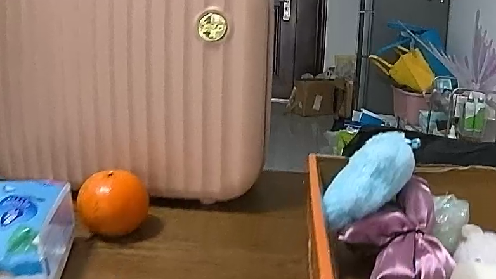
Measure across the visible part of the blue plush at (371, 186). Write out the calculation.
Physical span: about 4.0 cm
Endpoints: (348, 161), (386, 203)
Span in pixels = sqrt((386 - 348)^2 + (203 - 161)^2) = 57 px
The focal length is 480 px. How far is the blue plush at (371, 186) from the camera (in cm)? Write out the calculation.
Distance = focal length * physical span / span in pixels = 480 * 4.0 / 57 = 33.7 cm
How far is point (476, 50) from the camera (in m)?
2.203
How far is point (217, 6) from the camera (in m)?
0.394
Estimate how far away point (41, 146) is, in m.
0.455
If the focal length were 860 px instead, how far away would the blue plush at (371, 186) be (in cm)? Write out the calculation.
Distance = focal length * physical span / span in pixels = 860 * 4.0 / 57 = 60.4 cm
